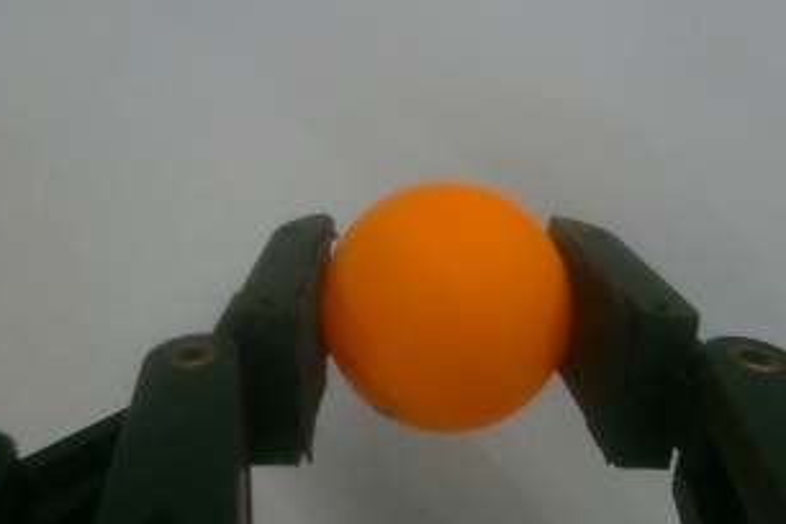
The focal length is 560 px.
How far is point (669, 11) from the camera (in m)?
0.229
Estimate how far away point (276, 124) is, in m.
0.192
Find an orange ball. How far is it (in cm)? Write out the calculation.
Location: (445, 309)
Endpoints: (445, 183), (445, 430)
Span in pixels = 430 - 183 = 247 px
Physical span: about 3.5 cm
Distance from the camera = focal length * physical span / span in pixels = 560 * 3.5 / 247 = 7.9 cm
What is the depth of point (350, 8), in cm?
22.3
